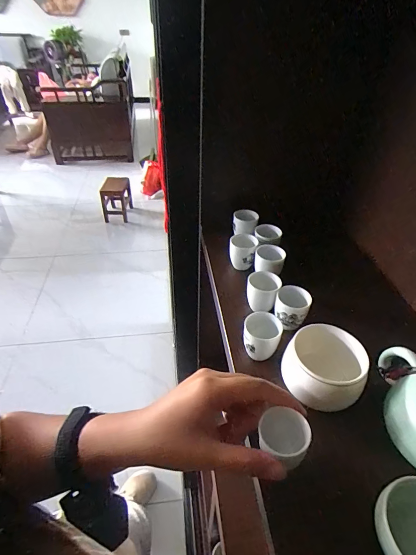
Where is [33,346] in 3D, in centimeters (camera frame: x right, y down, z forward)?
(-90.0, 35.8, 169.4)

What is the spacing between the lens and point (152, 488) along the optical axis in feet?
3.894

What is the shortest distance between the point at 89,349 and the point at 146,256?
812 mm

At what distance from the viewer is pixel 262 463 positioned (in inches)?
8.75

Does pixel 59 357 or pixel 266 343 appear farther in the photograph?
pixel 59 357

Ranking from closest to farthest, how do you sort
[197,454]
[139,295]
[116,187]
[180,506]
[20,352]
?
[197,454]
[180,506]
[20,352]
[139,295]
[116,187]

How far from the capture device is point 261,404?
0.821 feet

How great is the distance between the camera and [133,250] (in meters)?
2.398

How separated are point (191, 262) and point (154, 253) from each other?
1.077 m

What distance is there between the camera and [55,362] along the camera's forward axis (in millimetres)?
1687

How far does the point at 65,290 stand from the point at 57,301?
10.8 centimetres

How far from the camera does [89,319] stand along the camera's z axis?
2.157 meters

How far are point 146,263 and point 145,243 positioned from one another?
0.203 meters

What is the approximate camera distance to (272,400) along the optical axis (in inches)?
9.69

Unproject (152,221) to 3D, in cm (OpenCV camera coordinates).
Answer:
(-46.1, -46.5, 271.3)

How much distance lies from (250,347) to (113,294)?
2026 mm

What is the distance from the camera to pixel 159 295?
210.7 centimetres

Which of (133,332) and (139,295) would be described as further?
(139,295)

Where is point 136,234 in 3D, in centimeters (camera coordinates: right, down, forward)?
(-56.9, -34.1, 259.6)

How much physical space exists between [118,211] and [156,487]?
2011 mm

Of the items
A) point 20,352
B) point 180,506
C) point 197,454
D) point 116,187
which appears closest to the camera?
point 197,454

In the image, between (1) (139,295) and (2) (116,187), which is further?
(2) (116,187)

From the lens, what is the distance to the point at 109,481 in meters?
0.286
